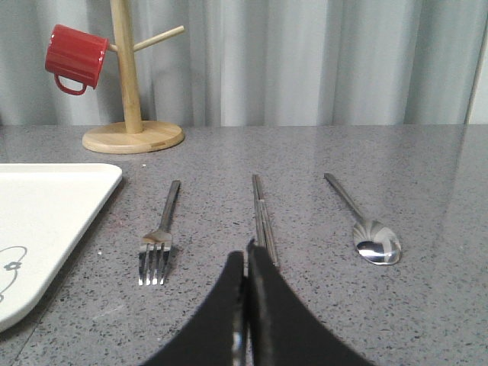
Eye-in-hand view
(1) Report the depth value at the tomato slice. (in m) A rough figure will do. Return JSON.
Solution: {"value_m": null}
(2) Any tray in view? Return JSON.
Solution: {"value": true}
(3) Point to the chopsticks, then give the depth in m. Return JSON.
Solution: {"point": [261, 216], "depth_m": 0.36}
